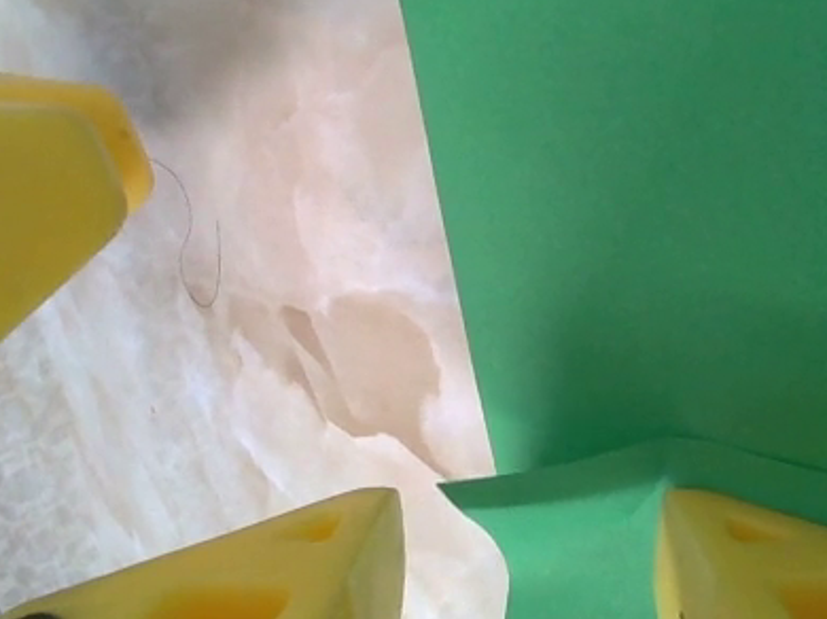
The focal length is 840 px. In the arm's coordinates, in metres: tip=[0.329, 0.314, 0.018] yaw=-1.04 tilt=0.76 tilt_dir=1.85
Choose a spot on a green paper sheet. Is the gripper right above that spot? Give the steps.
Green paper sheet: at (806, 1)
Going straight down, the gripper lands at: (547, 519)
Gap right in the image ≈ 0.024 m
Gap up in the image ≈ 0.058 m
Image right, in the arm's axes = (cos(yaw), sin(yaw)) = (cos(-1.04), sin(-1.04)) = (0.506, -0.862)
Image up, in the arm's axes = (-sin(yaw), cos(yaw)) = (0.862, 0.506)
Move = gap right × image right + gap up × image up = 0.024 × (0.506, -0.862) + 0.058 × (0.862, 0.506) = (0.062, 0.009) m
New position = tip + move = (0.329, 0.314) + (0.062, 0.009) = (0.391, 0.323) m
Distance to move = √(0.062² + 0.009²) = 0.063 m
Lined up (within 0.02 m)? 0.063 ≥ 0.02, so no
